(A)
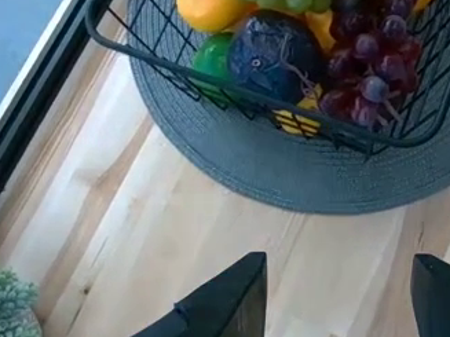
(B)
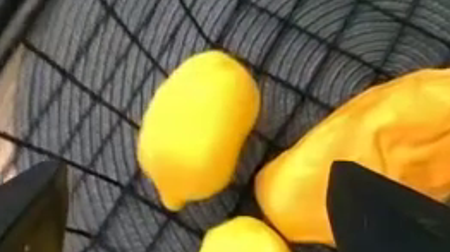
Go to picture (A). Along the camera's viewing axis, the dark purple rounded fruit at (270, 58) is 28.3cm out.
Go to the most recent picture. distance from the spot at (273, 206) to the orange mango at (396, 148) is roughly 5.5cm
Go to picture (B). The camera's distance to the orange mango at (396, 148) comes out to 23.0cm.
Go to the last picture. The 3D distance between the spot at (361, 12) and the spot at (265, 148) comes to 8.3cm.
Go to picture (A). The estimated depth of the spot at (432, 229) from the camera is 32.3cm.
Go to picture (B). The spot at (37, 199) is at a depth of 8.4cm.
